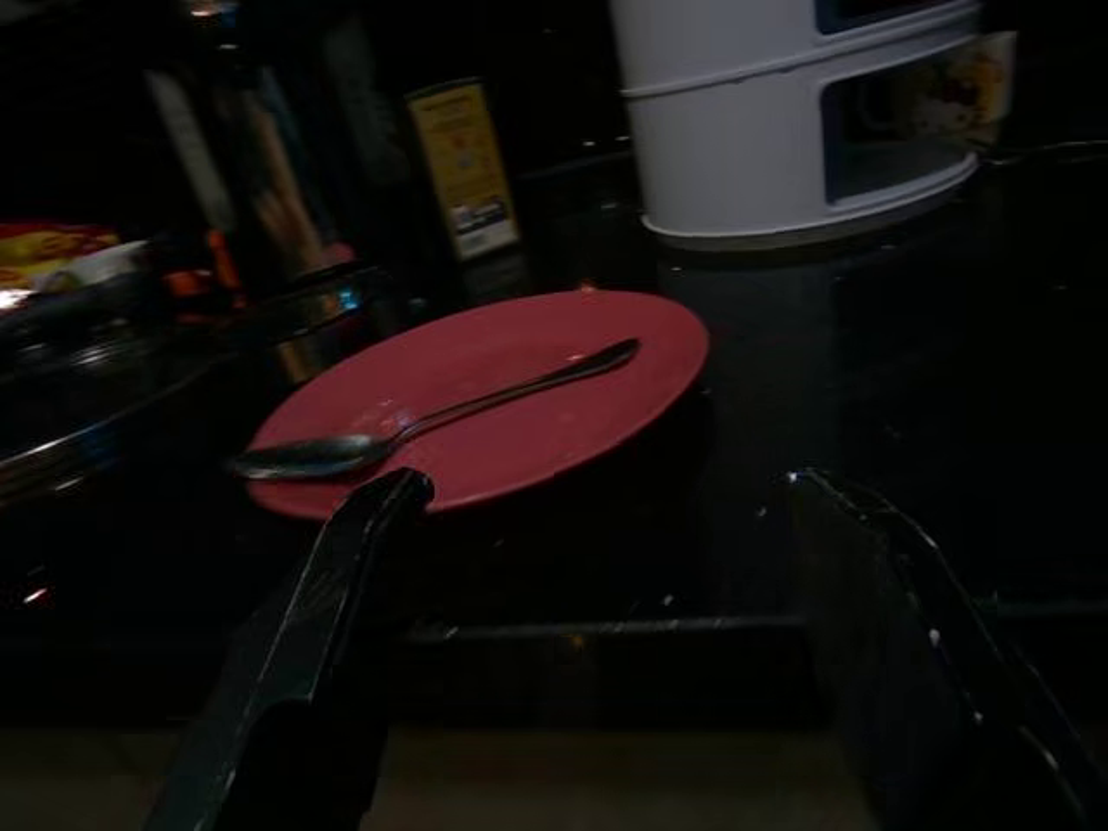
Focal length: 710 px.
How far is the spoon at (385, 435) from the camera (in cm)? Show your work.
Actual span ≈ 16.6 cm
Edge pixels: (244, 477), (620, 366)
Span in pixels = √((620 - 244)² + (477 - 366)²) = 392 px
Distance from the camera = focal length · actual span / span in pixels = 710 · 16.6 / 392 = 30.1 cm
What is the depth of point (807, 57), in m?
0.402
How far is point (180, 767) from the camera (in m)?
0.060
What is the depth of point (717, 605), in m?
0.183
